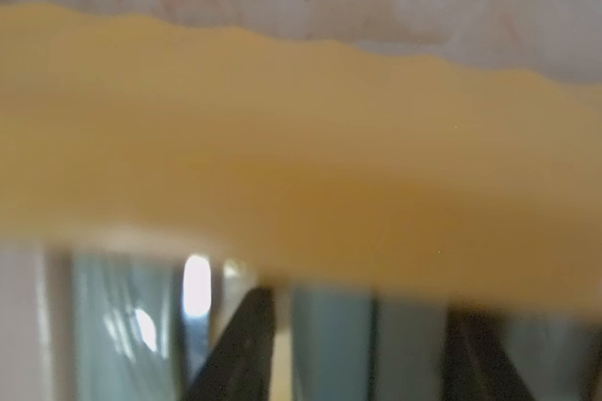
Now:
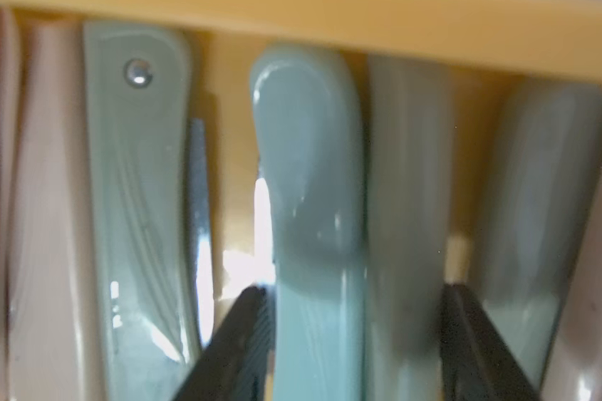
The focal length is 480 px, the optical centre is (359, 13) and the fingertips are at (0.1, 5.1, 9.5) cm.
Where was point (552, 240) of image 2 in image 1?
[572, 351]
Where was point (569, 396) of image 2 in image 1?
out of view
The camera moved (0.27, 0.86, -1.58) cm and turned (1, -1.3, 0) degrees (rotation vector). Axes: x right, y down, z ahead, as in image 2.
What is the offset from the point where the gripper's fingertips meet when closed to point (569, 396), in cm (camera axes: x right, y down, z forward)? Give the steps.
Same point in image 1: out of view, so can't triangulate
Depth ≈ 9.4 cm
Right of the camera ≈ 4.1 cm
Down from the camera ≈ 7.0 cm
From the fingertips = (right, down, depth) - fingertips = (4.1, 7.0, 9.4) - (0.1, 5.1, 9.5) = (4.0, 1.9, -0.1) cm
Would closing now pinch that exact spot? maybe
